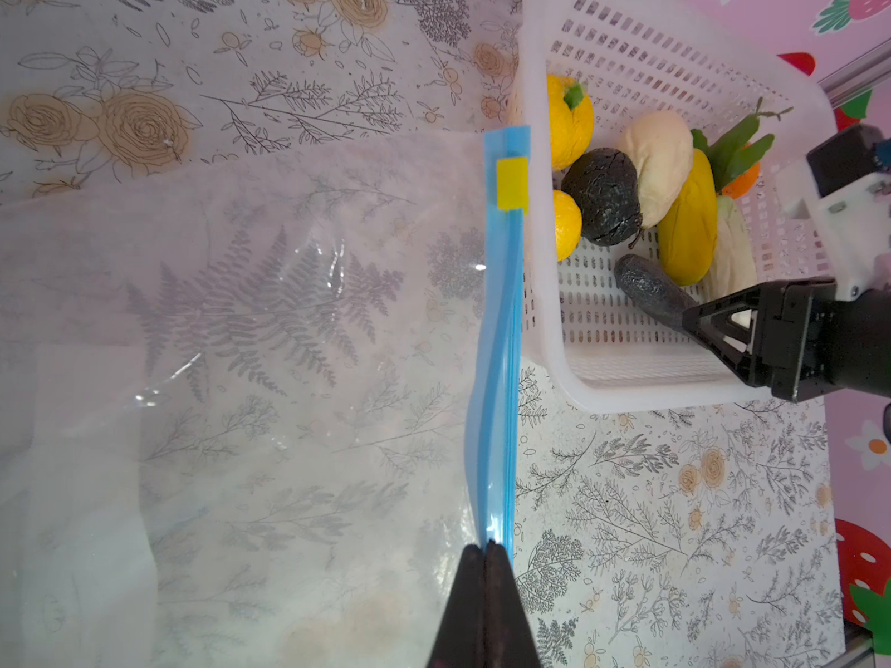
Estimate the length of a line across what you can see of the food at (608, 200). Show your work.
Physical span ≈ 7.2 cm
Endpoints: (587, 152), (625, 239)
Span in the image = √((625 - 587)² + (239 - 152)²) = 95 px
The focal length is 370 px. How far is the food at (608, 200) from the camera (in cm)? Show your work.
Depth = focal length · physical span / span in the image = 370 · 7.2 / 95 = 28.0 cm
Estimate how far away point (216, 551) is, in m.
0.216
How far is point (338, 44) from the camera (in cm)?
26.9
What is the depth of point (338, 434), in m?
0.248
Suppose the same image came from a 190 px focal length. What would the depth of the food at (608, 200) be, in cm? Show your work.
Depth = focal length · physical span / span in the image = 190 · 7.2 / 95 = 14.4 cm
